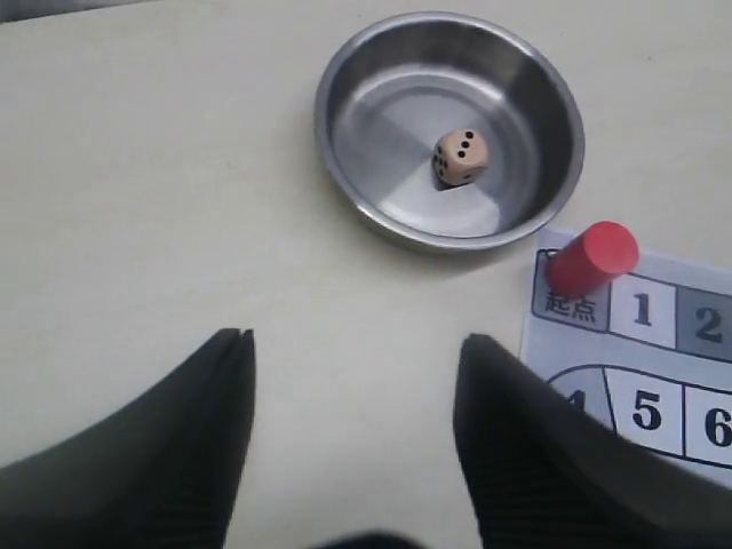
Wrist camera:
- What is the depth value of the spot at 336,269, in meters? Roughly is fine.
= 0.37
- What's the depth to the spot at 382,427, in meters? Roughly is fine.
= 0.33
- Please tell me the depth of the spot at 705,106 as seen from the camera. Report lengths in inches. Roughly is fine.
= 18
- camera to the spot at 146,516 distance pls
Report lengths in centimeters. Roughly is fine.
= 6
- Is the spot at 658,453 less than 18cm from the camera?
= No
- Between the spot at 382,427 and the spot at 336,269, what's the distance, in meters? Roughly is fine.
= 0.10
